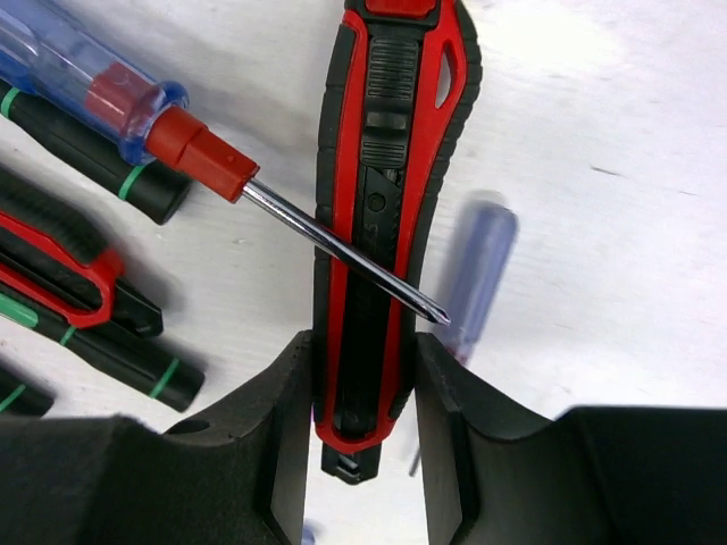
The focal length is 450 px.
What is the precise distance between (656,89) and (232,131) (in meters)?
0.134

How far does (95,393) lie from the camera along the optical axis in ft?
0.580

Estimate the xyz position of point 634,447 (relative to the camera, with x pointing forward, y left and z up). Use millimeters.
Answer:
(33, -20, -13)

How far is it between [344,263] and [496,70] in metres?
0.075

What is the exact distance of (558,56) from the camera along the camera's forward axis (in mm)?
134

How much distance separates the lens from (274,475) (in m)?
0.080

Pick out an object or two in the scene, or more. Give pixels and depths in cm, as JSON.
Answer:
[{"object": "red-and-black utility knife", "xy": [386, 170], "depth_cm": 12.1}]

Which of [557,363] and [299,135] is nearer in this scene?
[299,135]

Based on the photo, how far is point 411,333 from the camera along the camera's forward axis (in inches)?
5.38

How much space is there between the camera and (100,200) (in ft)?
0.467

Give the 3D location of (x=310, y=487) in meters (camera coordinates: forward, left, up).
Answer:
(0.211, 0.028, -0.101)

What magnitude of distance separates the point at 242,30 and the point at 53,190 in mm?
78

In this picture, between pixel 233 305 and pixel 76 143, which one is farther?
pixel 233 305

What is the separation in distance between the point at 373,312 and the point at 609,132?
0.322 ft

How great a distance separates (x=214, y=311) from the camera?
164 mm

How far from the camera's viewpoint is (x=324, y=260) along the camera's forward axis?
130 mm

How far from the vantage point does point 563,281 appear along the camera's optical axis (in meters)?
0.170

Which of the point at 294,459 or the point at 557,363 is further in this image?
the point at 557,363
